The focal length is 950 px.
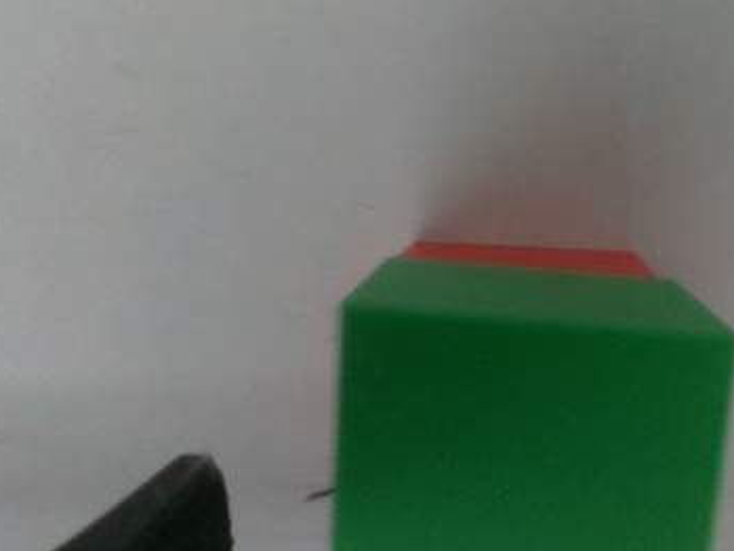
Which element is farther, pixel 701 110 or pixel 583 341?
pixel 701 110

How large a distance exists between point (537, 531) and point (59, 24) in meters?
0.15

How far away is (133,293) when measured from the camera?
221 mm

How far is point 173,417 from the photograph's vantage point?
0.744 ft

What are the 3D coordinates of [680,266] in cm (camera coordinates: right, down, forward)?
(6.9, -0.2, 20.6)

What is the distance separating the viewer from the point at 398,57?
0.21 m

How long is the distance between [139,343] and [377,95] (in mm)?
78

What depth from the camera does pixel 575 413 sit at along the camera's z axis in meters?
0.14

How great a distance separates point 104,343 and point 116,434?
0.85 inches

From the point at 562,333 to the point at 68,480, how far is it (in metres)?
0.14

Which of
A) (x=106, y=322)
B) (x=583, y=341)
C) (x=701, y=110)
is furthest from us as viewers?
(x=106, y=322)

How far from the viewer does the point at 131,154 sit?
0.21 meters

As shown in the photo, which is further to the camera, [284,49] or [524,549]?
[284,49]

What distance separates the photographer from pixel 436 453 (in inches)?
5.48

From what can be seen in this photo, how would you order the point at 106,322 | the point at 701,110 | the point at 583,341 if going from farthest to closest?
the point at 106,322
the point at 701,110
the point at 583,341

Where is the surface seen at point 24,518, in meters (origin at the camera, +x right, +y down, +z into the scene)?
(-0.082, 0.058, 0.238)

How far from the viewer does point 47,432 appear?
230 millimetres

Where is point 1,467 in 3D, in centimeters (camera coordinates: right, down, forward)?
(-8.7, 4.6, 23.7)

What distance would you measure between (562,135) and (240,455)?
0.10m

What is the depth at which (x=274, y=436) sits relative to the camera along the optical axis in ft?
0.74

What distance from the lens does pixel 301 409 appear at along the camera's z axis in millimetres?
225

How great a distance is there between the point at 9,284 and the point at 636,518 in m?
0.15

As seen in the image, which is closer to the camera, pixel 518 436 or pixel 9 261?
pixel 518 436
